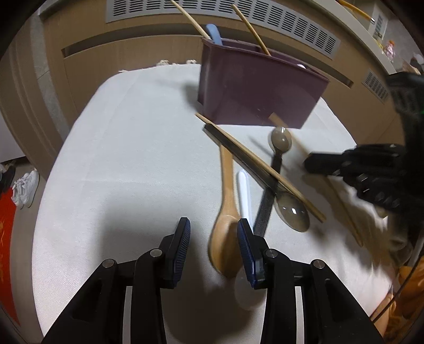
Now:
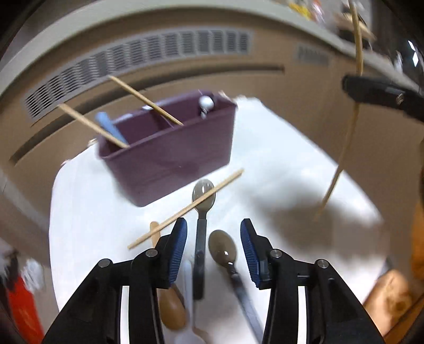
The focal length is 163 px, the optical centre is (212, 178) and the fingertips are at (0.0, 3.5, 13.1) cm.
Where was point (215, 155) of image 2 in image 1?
[294, 113]
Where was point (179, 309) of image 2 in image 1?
[231, 236]
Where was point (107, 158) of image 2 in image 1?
[217, 47]
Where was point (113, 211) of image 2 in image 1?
[177, 118]
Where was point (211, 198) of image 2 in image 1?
[288, 143]
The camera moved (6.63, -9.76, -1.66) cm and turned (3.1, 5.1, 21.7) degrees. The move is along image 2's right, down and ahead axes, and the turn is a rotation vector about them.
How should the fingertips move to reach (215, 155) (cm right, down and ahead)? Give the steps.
Match in image 1: (294, 113)
Lens distortion: too large to triangulate
Depth by eye: about 24.1 cm
Right of the camera = (x - centre x) * depth / focal length = (215 - 212) * 24.1 / 163 = 0.4 cm
Down from the camera = (y - centre y) * depth / focal length = (155 - 178) * 24.1 / 163 = -3.4 cm
From the fingertips = (right, down, depth) - fingertips = (0.4, -3.4, 24.1) - (0.0, 3.5, 13.1) = (0.4, -6.9, 11.0) cm
Between the fingers? no
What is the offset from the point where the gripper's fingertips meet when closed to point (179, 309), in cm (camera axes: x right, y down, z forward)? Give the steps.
Match in image 1: (231, 236)
Lens distortion: too large to triangulate
Depth by eye: about 13.9 cm
Right of the camera: about -3.8 cm
Down from the camera: about 14.9 cm
From the fingertips = (right, down, depth) - fingertips = (-3.8, 14.9, 13.9) - (0.0, 3.5, 13.1) = (-3.8, 11.4, 0.8) cm
Between the fingers? no
